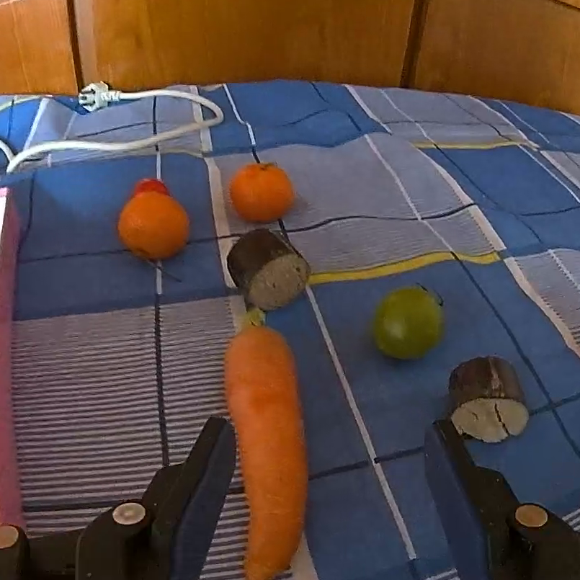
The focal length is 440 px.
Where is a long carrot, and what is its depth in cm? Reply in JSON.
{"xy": [269, 444], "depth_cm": 14.4}
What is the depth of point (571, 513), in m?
0.147
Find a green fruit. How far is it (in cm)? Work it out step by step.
Position in the image: (408, 323)
Edge pixels: (408, 286), (408, 360)
Span in the image = 360 - 286 = 74 px
Actual span ≈ 3.3 cm
Depth = focal length * actual span / span in the image = 440 * 3.3 / 74 = 19.6 cm
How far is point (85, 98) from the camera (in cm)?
37.6
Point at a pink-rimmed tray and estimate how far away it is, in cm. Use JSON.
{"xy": [4, 314], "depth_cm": 17.3}
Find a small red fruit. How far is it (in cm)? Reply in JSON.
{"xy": [150, 186], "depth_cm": 24.2}
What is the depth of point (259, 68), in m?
0.431
